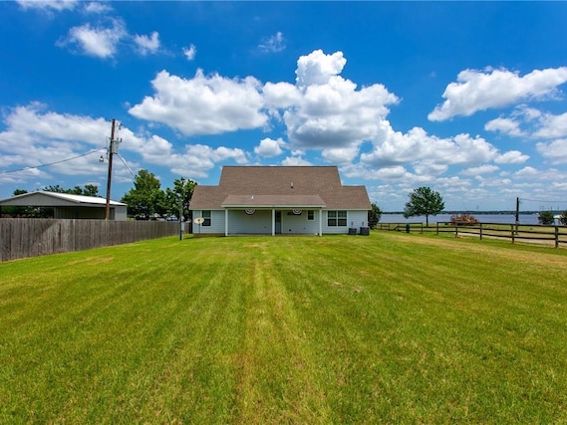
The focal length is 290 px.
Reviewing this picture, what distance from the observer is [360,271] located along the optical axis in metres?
8.13

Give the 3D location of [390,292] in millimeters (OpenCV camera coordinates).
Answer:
(2202, 1658, 5980)

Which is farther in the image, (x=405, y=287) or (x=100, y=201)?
(x=100, y=201)

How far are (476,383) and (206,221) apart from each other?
22.4 metres

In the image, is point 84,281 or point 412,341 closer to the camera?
point 412,341

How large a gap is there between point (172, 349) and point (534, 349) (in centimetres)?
449

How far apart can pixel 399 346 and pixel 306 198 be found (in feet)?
66.8

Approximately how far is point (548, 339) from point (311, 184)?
77.7ft

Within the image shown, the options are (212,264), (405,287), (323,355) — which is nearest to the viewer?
(323,355)

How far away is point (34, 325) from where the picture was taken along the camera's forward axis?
4296 millimetres

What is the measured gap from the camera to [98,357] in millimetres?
3405

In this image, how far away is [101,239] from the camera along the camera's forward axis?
16180 mm

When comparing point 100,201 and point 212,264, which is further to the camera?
point 100,201

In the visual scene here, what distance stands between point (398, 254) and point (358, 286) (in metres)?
5.64

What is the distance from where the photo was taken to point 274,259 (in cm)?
1043

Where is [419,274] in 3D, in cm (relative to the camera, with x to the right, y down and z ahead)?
(357, 164, 765)

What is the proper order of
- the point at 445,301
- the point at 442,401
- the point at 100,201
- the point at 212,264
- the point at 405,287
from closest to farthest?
1. the point at 442,401
2. the point at 445,301
3. the point at 405,287
4. the point at 212,264
5. the point at 100,201

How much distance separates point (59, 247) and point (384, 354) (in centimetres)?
1506

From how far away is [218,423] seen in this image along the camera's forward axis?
2433 millimetres

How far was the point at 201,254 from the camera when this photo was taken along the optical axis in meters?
11.6

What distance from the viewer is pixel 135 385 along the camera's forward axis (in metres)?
2.88

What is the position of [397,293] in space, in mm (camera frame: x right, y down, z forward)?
(2319, 1659, 5913)

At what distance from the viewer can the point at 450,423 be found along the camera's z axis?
2.47m
